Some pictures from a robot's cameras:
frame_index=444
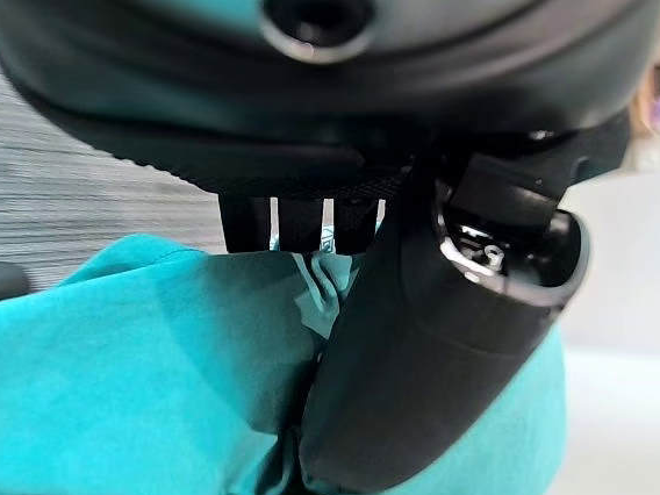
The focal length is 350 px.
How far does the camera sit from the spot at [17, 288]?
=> Relative to the camera, the spot at [17, 288] sits at a depth of 454 millimeters.
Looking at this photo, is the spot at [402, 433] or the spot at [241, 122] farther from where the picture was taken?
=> Depth comparison of the spot at [402, 433] and the spot at [241, 122]: the farther is the spot at [402, 433].
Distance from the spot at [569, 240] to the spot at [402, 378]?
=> The spot at [569, 240] lies at a distance from the spot at [402, 378] of about 43 millimeters.
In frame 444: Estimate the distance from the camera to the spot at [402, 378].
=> The estimated depth of the spot at [402, 378] from the camera is 72 millimeters.
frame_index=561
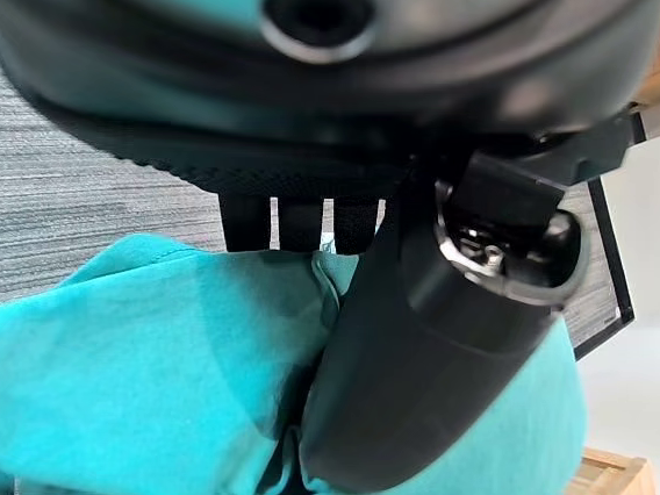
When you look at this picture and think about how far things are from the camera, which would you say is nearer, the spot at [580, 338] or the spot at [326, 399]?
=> Of the spot at [580, 338] and the spot at [326, 399], the camera is closer to the spot at [326, 399].
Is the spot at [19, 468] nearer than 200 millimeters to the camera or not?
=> yes
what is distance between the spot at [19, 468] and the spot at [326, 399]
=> Between the spot at [19, 468] and the spot at [326, 399], the distance is 80 millimeters.
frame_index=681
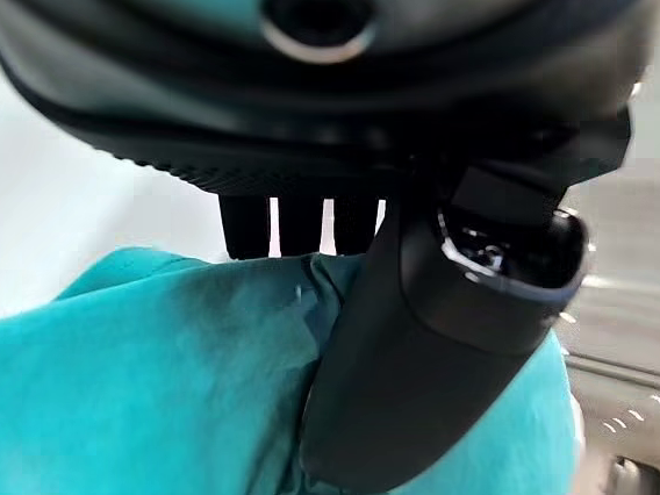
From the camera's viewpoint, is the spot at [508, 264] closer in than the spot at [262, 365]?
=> yes
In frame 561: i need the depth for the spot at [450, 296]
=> Judging by eye, the spot at [450, 296] is 61 millimeters from the camera.
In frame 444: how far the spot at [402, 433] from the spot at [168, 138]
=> A string stretched from the spot at [402, 433] to the spot at [168, 138] would measure 76 millimeters.
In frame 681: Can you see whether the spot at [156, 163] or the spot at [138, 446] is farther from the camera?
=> Out of the spot at [156, 163] and the spot at [138, 446], the one further from the camera is the spot at [138, 446].
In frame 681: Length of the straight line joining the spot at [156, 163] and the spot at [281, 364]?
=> Taking depth into account, the spot at [156, 163] and the spot at [281, 364] are 61 millimeters apart.
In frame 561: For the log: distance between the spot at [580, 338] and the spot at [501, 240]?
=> The spot at [501, 240] lies at a distance from the spot at [580, 338] of about 1246 millimeters.
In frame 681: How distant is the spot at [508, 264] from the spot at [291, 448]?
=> A string stretched from the spot at [291, 448] to the spot at [508, 264] would measure 77 millimeters.
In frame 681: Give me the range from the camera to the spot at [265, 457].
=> The depth at the spot at [265, 457] is 95 millimeters.
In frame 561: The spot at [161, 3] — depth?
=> Seen from the camera, the spot at [161, 3] lies at a depth of 41 millimeters.
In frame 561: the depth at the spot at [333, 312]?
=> The range from the camera to the spot at [333, 312] is 106 millimeters.
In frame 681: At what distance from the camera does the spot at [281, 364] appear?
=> The spot at [281, 364] is at a depth of 98 millimeters.
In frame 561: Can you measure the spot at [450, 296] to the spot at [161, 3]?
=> As the crow flies, the spot at [450, 296] to the spot at [161, 3] is 57 millimeters.
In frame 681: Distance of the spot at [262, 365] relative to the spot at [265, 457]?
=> The distance from the spot at [265, 457] to the spot at [262, 365] is 24 millimeters.
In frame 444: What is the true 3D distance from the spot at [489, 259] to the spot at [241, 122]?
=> Measured point to point, the spot at [489, 259] and the spot at [241, 122] are 48 millimeters apart.
